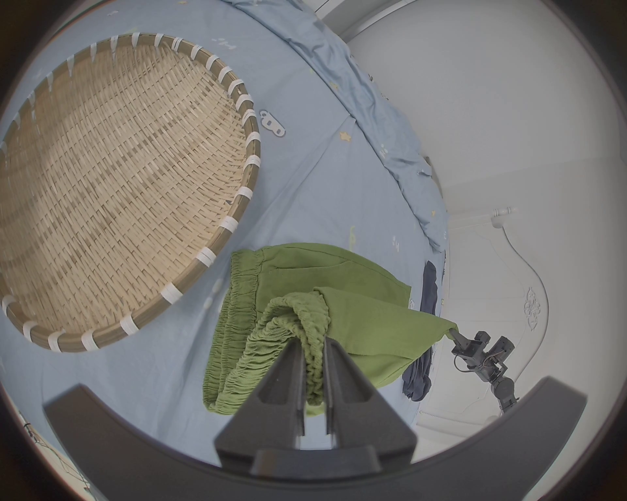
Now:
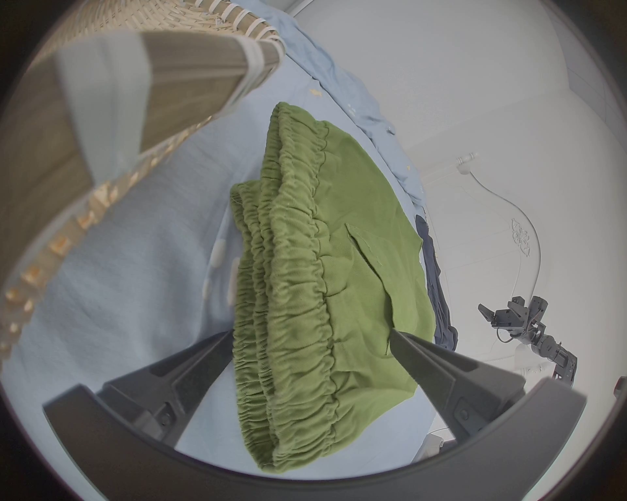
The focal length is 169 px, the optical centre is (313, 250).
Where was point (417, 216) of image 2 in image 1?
[429, 263]
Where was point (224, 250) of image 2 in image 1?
[221, 287]
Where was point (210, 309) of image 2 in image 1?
[207, 313]
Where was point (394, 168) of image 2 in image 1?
[417, 212]
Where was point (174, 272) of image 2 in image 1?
[194, 292]
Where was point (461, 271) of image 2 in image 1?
[463, 326]
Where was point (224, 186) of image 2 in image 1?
[229, 248]
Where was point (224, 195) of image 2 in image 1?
[228, 254]
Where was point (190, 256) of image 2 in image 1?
[204, 287]
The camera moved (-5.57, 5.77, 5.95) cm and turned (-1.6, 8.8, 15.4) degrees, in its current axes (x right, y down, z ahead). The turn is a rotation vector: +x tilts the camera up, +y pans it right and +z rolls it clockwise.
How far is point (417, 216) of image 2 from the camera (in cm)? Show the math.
Match in image 1: (429, 263)
Lens distortion: too large to triangulate
Depth ≈ 63.0 cm
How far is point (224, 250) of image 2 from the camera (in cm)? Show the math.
Match in image 1: (221, 287)
Lens distortion: too large to triangulate
Depth ≈ 8.0 cm
